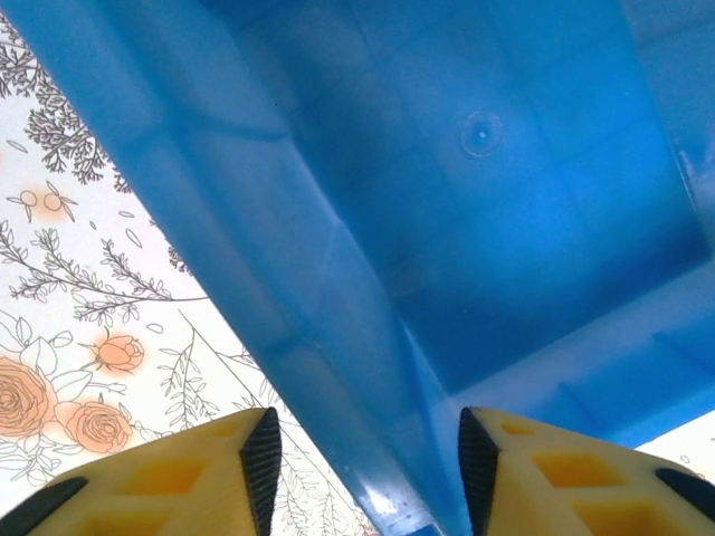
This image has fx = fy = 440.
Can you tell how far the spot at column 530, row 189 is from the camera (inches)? 6.7 in.
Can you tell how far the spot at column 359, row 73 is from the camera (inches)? 6.3 in.
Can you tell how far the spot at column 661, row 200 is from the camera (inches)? 6.9 in.
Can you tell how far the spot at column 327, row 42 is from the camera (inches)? 6.2 in.
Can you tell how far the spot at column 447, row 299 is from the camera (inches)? 7.2 in.
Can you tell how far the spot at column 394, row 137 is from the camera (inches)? 6.5 in.
